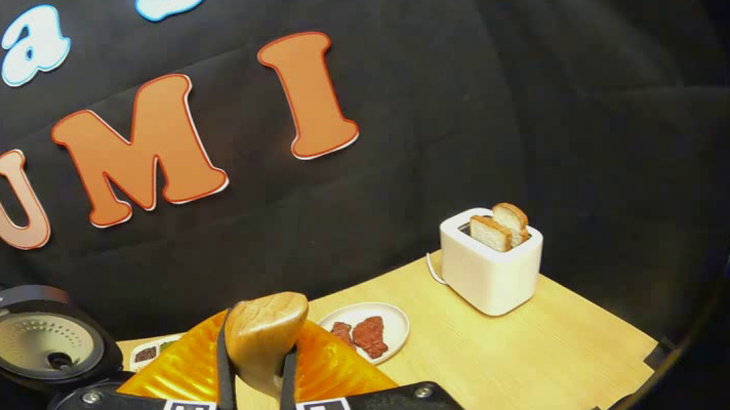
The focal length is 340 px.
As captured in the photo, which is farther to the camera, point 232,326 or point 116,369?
point 116,369

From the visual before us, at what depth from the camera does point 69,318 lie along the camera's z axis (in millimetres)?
268

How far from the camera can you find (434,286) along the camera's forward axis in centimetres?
73.4

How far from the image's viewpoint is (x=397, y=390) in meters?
0.083

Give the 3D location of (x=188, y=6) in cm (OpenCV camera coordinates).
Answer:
(-34.3, -48.3, 49.9)

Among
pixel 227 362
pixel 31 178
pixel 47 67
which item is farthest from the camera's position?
pixel 31 178

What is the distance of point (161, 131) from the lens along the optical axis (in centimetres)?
56.5

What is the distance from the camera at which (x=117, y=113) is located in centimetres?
51.5

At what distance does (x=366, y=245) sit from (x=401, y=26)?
0.613 metres

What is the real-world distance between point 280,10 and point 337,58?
17.8 cm

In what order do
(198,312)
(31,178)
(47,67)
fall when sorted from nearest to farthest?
(47,67)
(31,178)
(198,312)

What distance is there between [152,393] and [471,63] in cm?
92.0

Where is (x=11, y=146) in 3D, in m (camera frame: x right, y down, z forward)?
(-0.823, -0.135, 0.422)

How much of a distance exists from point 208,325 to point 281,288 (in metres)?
0.713

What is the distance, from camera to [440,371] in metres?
0.486

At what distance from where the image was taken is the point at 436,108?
772 mm

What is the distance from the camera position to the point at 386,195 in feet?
2.621

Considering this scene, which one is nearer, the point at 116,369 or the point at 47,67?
the point at 116,369

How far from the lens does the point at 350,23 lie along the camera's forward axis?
0.638 meters

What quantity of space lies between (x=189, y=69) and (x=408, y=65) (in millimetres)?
504

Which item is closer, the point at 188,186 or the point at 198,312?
the point at 188,186

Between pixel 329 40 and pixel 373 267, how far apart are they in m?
0.636

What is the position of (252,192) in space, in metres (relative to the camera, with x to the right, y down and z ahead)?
(-0.244, -0.030, 0.685)
